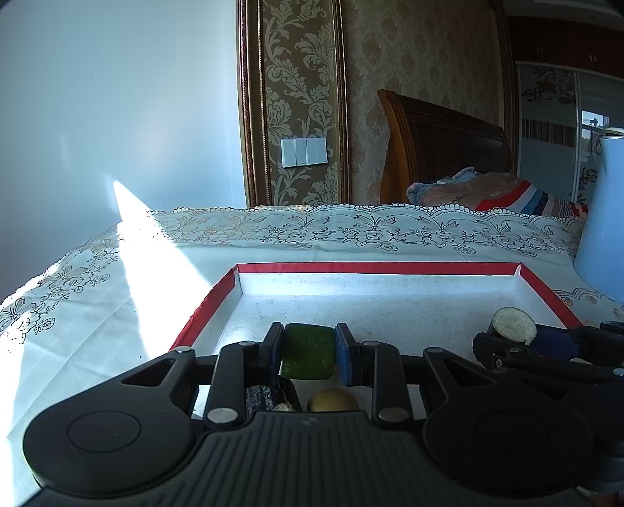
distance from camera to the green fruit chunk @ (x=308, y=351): 138 mm.
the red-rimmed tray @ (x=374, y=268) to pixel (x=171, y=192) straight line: 679 mm.
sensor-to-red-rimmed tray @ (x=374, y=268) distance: 280 mm.
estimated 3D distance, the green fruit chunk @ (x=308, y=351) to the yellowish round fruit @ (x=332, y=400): 36 mm.
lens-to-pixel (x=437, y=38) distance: 1181 mm.
